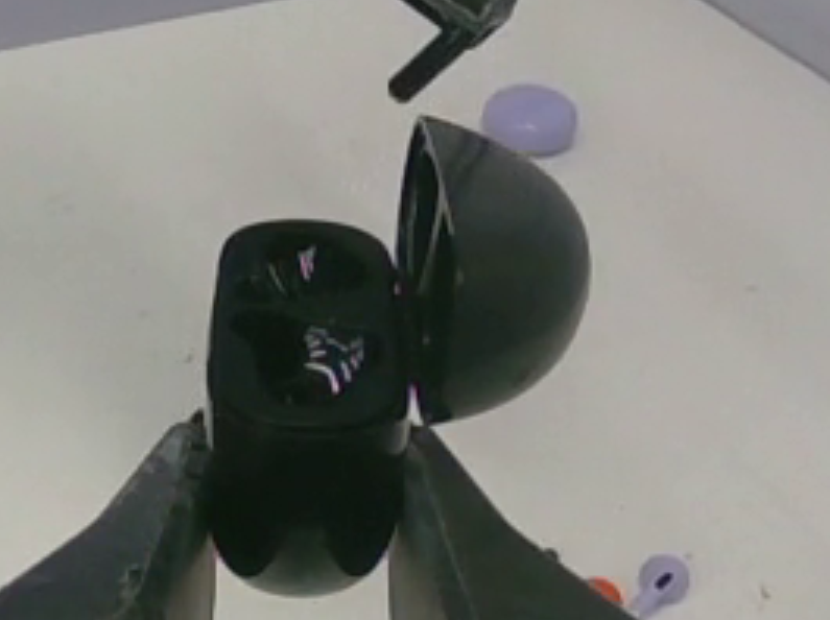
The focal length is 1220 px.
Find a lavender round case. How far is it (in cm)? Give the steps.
Pixel: (530, 117)
Edges: (485, 100), (575, 136)
Apparent size = sqrt((575 - 485)^2 + (136 - 100)^2) = 97 px
Physical size: about 5.0 cm
Depth = focal length * physical size / apparent size = 1220 * 5.0 / 97 = 62.9 cm
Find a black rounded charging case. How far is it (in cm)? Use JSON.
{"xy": [308, 380], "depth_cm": 11.9}
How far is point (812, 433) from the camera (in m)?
0.480
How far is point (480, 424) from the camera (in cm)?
47.9
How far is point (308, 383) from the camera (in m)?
0.119
